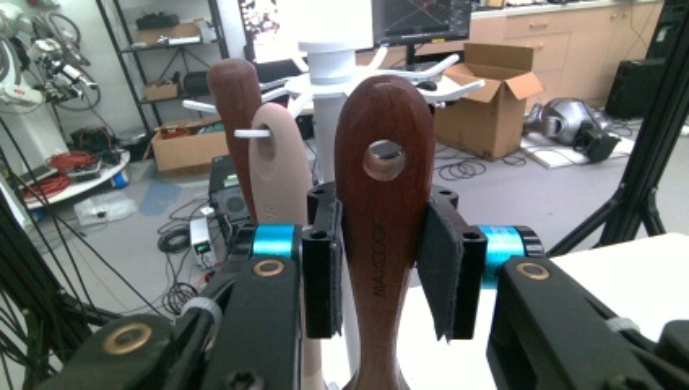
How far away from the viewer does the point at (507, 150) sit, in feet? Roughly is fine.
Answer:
8
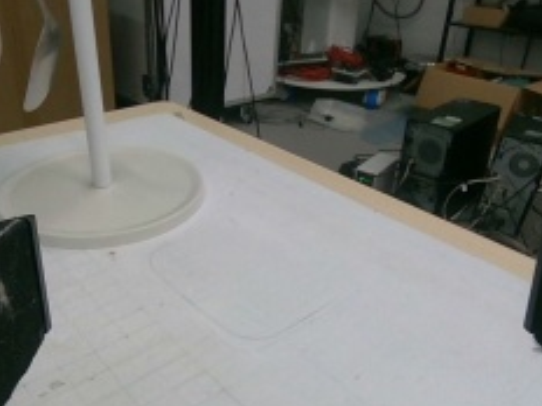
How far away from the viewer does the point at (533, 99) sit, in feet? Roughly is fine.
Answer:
8
